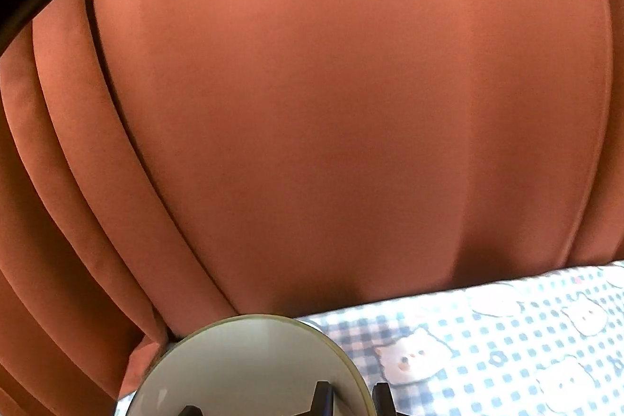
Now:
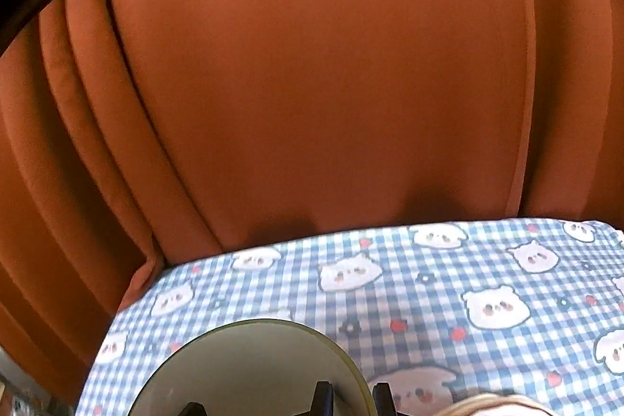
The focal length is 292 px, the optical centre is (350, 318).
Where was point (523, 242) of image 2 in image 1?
[573, 298]
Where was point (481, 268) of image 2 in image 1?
[544, 337]
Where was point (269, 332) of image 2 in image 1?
moved
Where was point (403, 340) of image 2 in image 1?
out of view
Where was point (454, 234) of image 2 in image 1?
[512, 297]
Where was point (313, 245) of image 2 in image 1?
[360, 318]
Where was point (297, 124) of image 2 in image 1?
[351, 171]
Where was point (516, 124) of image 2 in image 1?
[580, 176]
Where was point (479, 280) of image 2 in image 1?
[546, 354]
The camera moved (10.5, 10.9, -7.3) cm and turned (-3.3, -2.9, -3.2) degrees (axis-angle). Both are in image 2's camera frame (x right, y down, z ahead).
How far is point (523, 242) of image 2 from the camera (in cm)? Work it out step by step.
Same point in image 1: (573, 298)
Lens distortion: too large to triangulate
Estimated depth: about 47.2 cm
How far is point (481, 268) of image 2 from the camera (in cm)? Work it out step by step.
Same point in image 1: (544, 337)
Lens distortion: too large to triangulate
Estimated depth: about 43.9 cm
